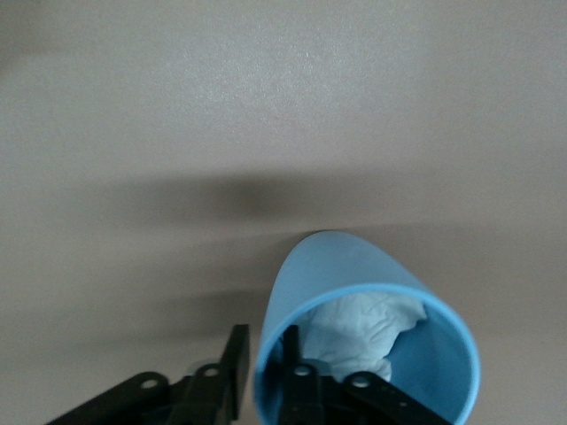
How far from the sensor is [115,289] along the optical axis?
0.690ft

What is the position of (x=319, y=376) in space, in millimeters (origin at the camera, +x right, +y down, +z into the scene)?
(11, 55, 116)

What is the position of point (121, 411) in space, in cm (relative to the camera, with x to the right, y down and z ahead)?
(-4.7, 5.6, 9.7)

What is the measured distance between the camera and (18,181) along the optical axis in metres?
0.19

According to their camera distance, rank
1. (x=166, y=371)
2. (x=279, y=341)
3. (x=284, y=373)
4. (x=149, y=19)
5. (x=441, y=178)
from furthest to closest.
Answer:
(x=166, y=371)
(x=441, y=178)
(x=149, y=19)
(x=279, y=341)
(x=284, y=373)

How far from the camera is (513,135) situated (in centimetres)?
20.2

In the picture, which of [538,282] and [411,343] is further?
[538,282]

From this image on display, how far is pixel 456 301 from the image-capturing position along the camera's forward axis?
8.93 inches

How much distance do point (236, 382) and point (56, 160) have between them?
156 millimetres

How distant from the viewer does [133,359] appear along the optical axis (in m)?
0.22

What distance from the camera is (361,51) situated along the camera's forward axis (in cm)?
18.6

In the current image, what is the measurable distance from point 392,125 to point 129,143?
5.84 inches

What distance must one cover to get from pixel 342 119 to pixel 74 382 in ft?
0.79

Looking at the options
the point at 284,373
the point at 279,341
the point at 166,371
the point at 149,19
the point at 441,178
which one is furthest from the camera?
the point at 166,371

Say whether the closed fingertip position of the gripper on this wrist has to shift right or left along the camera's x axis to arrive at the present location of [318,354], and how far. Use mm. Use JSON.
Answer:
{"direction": "right", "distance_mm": 26}

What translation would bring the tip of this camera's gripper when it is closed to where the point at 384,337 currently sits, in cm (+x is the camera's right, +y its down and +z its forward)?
(5.8, -0.3, 0.2)

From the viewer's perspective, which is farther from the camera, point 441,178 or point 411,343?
point 441,178

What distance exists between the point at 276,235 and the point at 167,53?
0.12 metres

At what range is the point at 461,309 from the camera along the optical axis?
22.9 centimetres

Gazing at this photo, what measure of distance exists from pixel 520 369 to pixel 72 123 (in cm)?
33.1

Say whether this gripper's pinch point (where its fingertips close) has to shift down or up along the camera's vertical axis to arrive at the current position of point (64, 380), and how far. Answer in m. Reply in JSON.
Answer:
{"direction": "down", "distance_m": 0.046}

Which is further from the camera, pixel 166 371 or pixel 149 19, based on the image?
pixel 166 371

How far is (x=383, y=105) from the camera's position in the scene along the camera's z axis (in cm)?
19.4

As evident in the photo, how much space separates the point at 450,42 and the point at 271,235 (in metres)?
0.15

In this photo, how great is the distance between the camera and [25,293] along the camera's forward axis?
20.8 centimetres

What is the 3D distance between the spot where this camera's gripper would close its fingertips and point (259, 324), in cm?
5.9

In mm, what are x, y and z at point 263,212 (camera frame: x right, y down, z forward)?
(-13, -3, 204)
